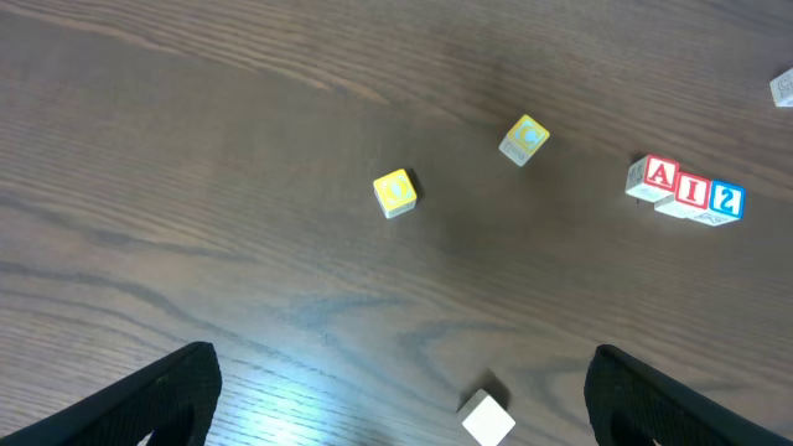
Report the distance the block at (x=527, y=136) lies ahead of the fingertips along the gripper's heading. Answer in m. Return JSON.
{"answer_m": 0.289}
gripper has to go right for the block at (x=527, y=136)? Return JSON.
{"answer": true}
